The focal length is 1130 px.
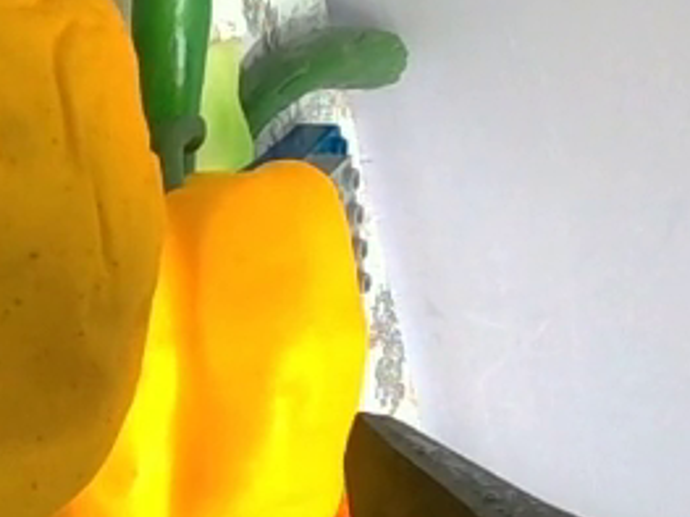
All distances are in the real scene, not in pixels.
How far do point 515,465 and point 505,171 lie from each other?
0.228 meters

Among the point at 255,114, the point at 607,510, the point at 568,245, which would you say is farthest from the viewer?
the point at 607,510

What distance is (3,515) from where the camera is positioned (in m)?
0.134

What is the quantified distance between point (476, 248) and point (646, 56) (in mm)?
145

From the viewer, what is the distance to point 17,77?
0.133 meters

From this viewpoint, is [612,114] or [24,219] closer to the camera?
[24,219]

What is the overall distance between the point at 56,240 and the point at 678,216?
47.8 cm

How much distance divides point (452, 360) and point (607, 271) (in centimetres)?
12.2

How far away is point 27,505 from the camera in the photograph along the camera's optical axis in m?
0.136

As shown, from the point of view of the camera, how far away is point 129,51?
15.5cm

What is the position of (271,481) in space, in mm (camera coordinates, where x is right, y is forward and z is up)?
(-13, 197, -38)

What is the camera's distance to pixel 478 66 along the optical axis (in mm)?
557

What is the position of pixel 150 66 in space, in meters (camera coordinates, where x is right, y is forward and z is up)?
(-0.040, 0.233, 0.040)

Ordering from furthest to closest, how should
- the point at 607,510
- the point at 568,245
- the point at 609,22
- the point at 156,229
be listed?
the point at 607,510
the point at 568,245
the point at 609,22
the point at 156,229

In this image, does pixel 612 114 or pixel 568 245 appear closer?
pixel 612 114

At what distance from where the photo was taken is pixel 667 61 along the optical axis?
523 mm

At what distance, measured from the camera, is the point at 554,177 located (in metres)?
0.584

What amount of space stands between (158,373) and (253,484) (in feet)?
0.088

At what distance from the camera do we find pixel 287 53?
0.481 metres

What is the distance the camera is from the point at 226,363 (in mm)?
188

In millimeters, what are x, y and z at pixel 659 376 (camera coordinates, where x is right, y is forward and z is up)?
(157, 645, -62)

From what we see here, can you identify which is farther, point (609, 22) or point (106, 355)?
point (609, 22)
